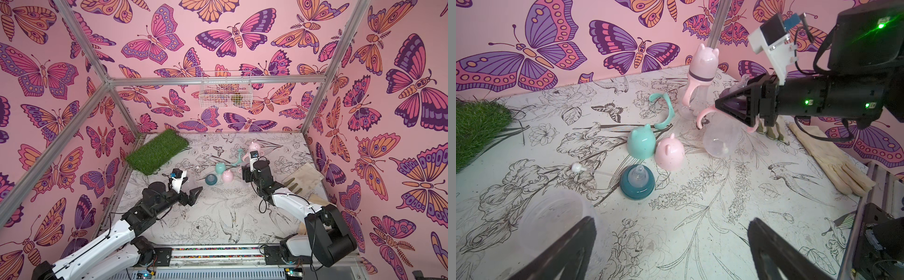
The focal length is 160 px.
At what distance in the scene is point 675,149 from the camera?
1.098 feet

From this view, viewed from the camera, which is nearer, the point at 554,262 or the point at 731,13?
the point at 554,262

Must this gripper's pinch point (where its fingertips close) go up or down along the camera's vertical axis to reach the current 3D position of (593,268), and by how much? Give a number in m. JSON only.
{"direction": "down", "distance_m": 0.124}

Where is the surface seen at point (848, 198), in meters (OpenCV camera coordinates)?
(0.441, 0.145, 0.392)

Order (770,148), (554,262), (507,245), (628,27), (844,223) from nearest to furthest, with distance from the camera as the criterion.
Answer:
(554,262)
(507,245)
(844,223)
(770,148)
(628,27)

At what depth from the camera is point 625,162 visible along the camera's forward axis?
345 mm

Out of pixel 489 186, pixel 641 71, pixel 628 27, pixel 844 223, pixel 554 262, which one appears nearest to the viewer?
pixel 554 262

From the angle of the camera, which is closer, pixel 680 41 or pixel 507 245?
pixel 507 245

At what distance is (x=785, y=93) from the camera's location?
243 millimetres

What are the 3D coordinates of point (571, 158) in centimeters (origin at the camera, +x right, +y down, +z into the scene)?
(-21.1, 4.1, 32.7)

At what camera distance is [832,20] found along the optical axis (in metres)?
0.467

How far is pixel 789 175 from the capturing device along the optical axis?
1.332 ft

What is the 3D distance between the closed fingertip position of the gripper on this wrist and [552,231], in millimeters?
112

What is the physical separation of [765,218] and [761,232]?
0.965 feet

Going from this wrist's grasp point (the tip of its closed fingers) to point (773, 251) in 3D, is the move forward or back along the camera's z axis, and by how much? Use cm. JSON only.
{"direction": "back", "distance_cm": 2.1}

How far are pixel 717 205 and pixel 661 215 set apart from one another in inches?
4.61

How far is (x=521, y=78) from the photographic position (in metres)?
0.429

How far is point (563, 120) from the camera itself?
1.277ft

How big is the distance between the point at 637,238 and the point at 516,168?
0.256 metres

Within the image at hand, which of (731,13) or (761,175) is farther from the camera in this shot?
(731,13)

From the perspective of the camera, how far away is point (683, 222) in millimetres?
285

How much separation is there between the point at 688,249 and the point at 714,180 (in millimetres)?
143

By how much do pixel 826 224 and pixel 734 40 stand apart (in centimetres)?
72.2

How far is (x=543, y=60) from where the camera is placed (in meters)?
0.435

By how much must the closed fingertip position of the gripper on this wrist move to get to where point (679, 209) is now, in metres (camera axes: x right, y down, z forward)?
(0.013, 0.079, 0.204)

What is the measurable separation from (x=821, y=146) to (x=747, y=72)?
40.9 centimetres

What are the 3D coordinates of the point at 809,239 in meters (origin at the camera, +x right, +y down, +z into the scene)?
(0.269, 0.189, 0.307)
